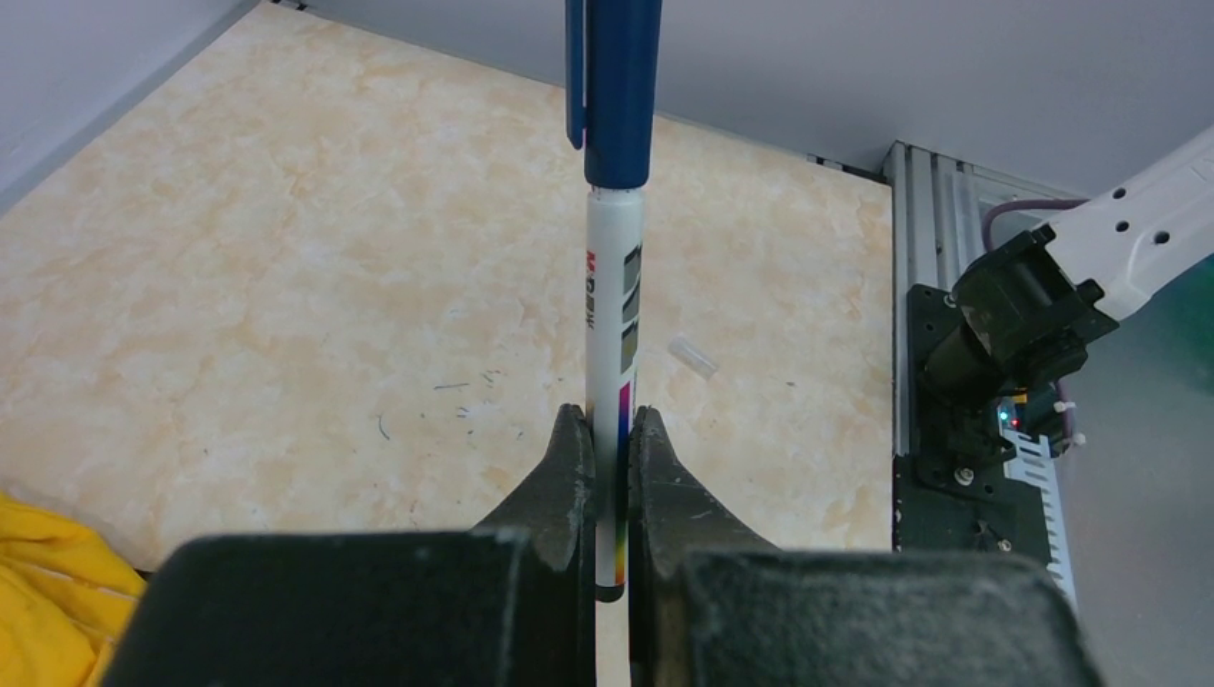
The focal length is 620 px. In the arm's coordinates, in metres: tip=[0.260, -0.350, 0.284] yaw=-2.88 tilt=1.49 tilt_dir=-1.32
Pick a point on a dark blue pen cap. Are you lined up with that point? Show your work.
Dark blue pen cap: pixel (620, 86)
Spot straight below the gripper: (617, 423)
Offset right in the image ≈ -0.007 m
Offset up in the image ≈ 0.013 m
Image right, in the arm's axes = (cos(yaw), sin(yaw)) = (cos(-2.88), sin(-2.88)) = (-0.966, -0.259)
Image up, in the arm's axes = (-sin(yaw), cos(yaw)) = (0.259, -0.966)
Move = offset right × image right + offset up × image up = -0.007 × (-0.966, -0.259) + 0.013 × (0.259, -0.966) = (0.010, -0.011) m
Goal = tip + move = (0.260, -0.350) + (0.010, -0.011) = (0.270, -0.361) m
Distance to move = √(0.010² + (-0.011)²) = 0.015 m
Lined up (within 0.02 m)? 0.015 < 0.02, so yes
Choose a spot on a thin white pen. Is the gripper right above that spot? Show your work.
Thin white pen: pixel (613, 329)
Spot straight below the gripper: (617, 423)
Offset right in the image ≈ -0.005 m
Offset up in the image ≈ -0.003 m
Image right, in the arm's axes = (cos(yaw), sin(yaw)) = (cos(-2.88), sin(-2.88)) = (-0.966, -0.259)
Image up, in the arm's axes = (-sin(yaw), cos(yaw)) = (0.259, -0.966)
Move = offset right × image right + offset up × image up = -0.005 × (-0.966, -0.259) + (-0.003) × (0.259, -0.966) = (0.004, 0.004) m
Goal = tip + move = (0.260, -0.350) + (0.004, 0.004) = (0.264, -0.346) m
Distance to move = √(0.004² + 0.004²) = 0.006 m
Lined up (within 0.02 m)? 0.006 < 0.02, so yes
